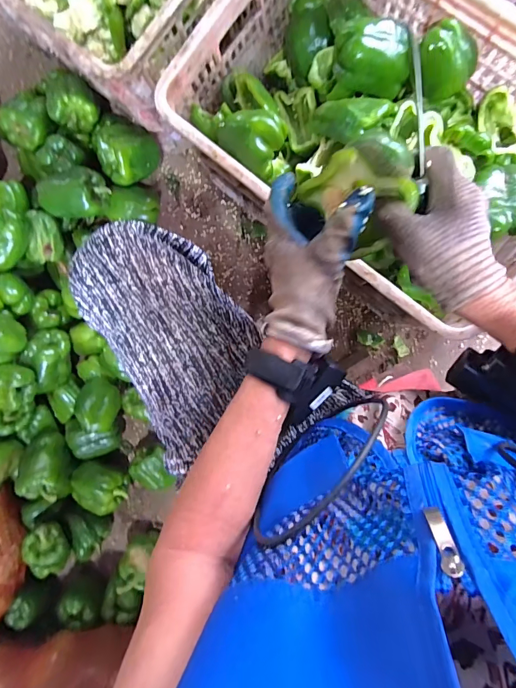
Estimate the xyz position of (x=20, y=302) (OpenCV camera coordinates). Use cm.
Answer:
(-43.4, -7.9, 69.4)

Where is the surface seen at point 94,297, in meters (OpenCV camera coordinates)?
(-0.174, -0.051, 0.404)

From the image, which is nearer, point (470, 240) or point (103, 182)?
point (470, 240)

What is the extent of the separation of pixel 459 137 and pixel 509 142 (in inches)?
4.85

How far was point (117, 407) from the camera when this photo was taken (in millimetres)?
740

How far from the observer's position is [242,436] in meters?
0.325

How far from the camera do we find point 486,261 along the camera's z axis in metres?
0.293

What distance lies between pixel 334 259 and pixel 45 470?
65.8cm

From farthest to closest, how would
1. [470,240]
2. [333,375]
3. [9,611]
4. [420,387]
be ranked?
[9,611]
[420,387]
[333,375]
[470,240]

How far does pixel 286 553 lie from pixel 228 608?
0.044 m

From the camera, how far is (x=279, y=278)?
32.9cm

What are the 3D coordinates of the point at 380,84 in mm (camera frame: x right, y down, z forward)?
(167, -356, 498)

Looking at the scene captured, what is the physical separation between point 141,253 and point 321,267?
0.207 meters

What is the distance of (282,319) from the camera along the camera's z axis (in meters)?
0.318

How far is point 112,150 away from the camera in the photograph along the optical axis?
2.240 feet

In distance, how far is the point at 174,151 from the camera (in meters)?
0.764

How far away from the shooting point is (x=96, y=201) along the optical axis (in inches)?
26.76

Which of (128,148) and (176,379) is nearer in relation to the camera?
(176,379)

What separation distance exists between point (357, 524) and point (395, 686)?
2.88 inches

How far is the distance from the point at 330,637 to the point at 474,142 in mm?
526

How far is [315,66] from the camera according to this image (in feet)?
1.717

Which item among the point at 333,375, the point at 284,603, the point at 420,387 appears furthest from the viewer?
the point at 420,387

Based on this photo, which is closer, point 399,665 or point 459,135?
point 399,665
